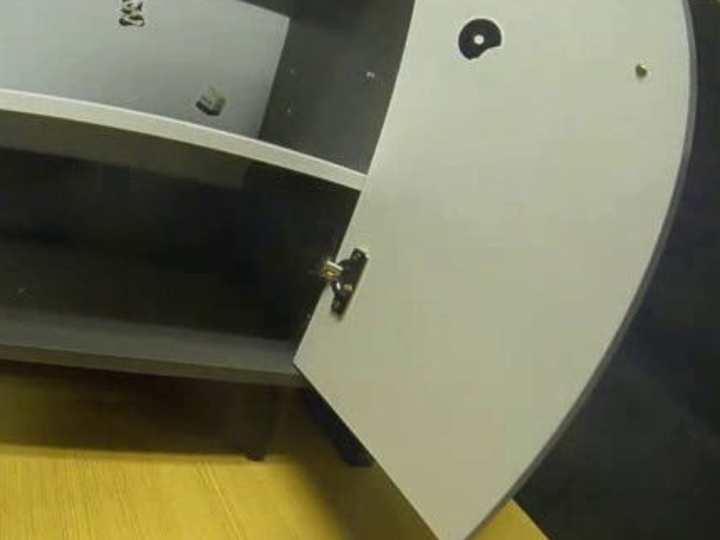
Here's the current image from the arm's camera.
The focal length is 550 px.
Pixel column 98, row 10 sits 50.6 centimetres from the camera.
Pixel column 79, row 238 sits 51.2 centimetres from the camera.
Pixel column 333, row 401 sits 37.3 centimetres from the camera.
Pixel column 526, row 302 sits 29.1 centimetres from the camera.
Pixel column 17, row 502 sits 26.4 centimetres from the camera.
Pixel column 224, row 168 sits 58.5 centimetres from the camera.
